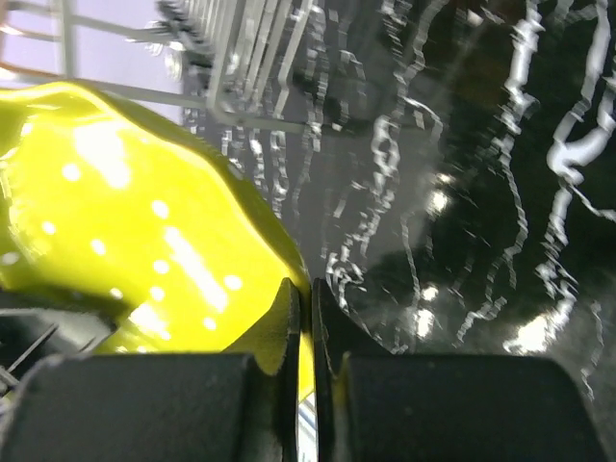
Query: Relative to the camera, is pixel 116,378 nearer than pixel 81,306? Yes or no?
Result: yes
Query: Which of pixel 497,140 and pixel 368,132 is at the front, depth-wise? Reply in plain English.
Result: Pixel 497,140 is nearer.
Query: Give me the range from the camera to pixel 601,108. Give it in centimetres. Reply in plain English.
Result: Roughly 17.2 cm from the viewpoint.
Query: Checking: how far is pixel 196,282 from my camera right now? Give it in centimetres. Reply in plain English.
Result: Depth: 19.4 cm.
